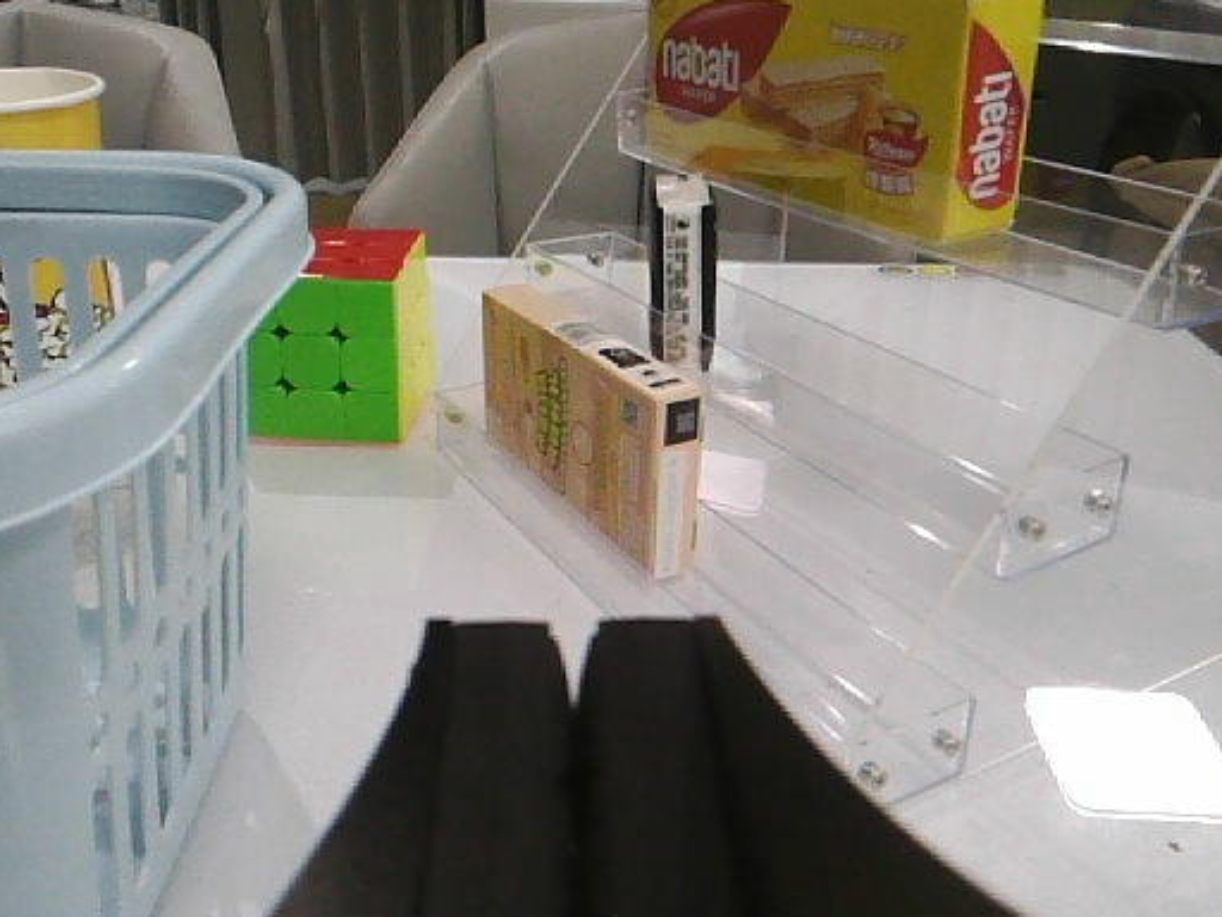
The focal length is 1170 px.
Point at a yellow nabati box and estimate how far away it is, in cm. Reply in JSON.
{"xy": [848, 84], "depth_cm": 45.1}
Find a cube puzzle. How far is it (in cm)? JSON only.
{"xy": [342, 335], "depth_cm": 58.6}
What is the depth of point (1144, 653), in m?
0.45
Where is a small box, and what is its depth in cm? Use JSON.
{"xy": [590, 421], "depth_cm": 50.1}
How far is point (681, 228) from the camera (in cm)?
49.2
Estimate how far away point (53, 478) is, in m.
0.20
